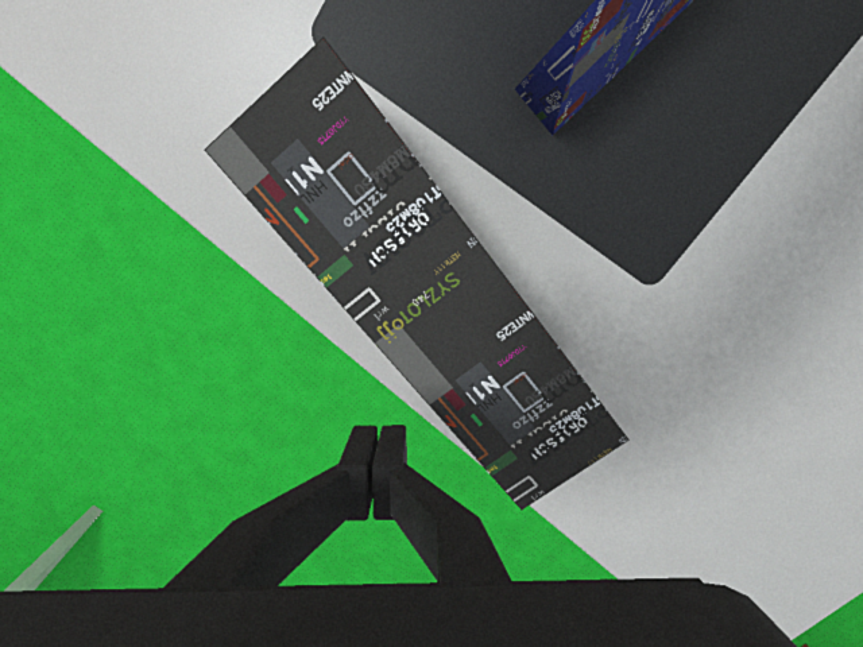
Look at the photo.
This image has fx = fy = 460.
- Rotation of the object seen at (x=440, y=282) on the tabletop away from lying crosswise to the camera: 52°
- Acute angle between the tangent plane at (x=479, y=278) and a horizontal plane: 0°
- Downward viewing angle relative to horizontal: 73°
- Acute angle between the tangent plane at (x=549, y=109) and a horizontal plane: 90°
